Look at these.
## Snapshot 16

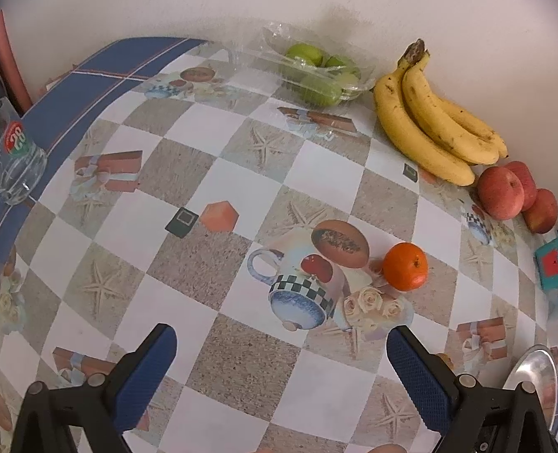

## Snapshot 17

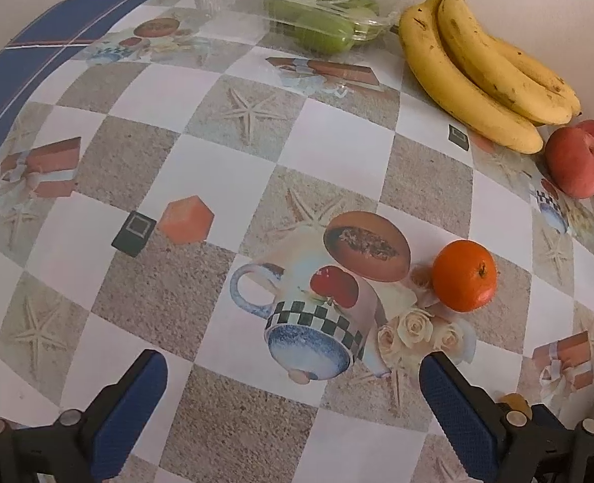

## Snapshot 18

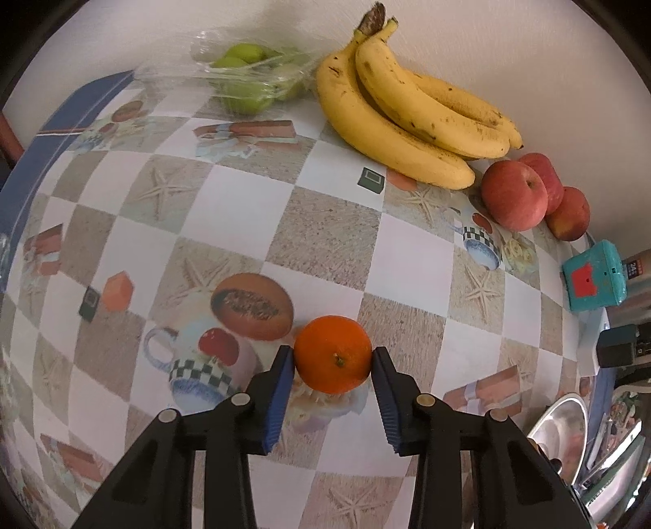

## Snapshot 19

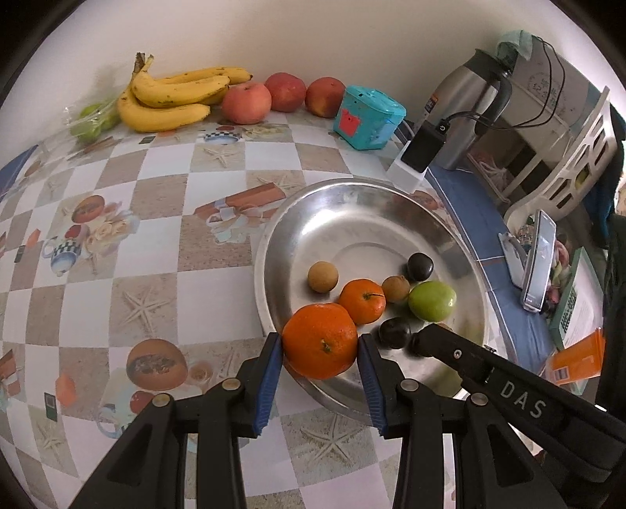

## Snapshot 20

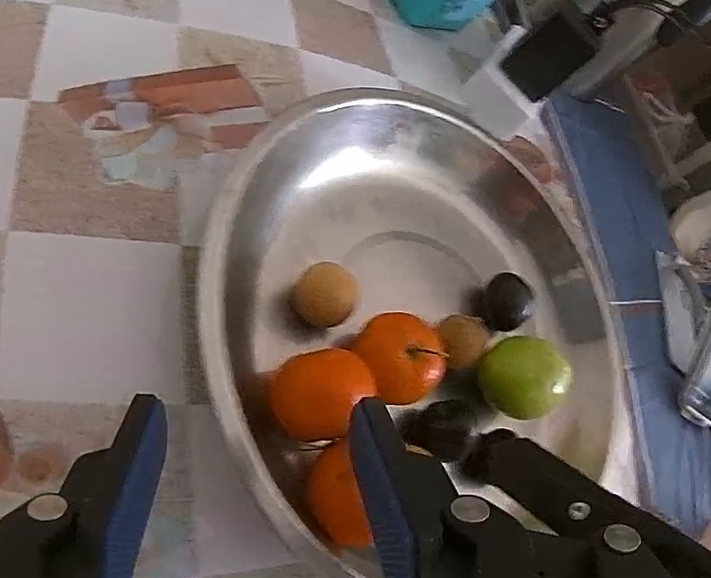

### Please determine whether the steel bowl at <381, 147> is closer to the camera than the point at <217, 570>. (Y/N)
N

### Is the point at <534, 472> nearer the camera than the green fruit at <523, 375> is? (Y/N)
Y

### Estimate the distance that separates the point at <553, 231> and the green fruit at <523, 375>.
10.2 centimeters

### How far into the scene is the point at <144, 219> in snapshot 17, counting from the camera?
16.3 centimeters

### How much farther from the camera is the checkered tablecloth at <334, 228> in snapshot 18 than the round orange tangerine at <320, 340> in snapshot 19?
6.1 centimeters

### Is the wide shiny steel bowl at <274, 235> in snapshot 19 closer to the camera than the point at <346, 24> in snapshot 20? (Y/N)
Y

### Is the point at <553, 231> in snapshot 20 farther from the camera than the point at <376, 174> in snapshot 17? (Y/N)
Y

